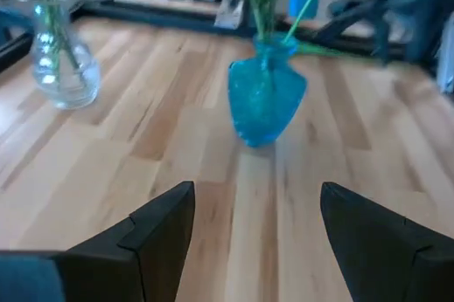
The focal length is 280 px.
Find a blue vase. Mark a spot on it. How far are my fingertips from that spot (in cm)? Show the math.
Where the fingertips would meet: pixel (261, 197), depth ≈ 11.0 cm
Blue vase: pixel (267, 86), depth ≈ 29.8 cm
Ahead = object depth - fingertip depth = 29.8 - 11.0 = 18.8 cm
Right of the fingertips ≈ 2.3 cm
Down from the fingertips ≈ -8.3 cm
Straight-line distance = sqrt(ahead^2 + right^2 + down^2) = sqrt(18.8^2 + 2.3^2 + (-8.3)^2) = 20.7 cm
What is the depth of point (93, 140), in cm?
33.3
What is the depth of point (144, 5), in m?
0.632
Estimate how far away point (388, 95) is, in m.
0.492
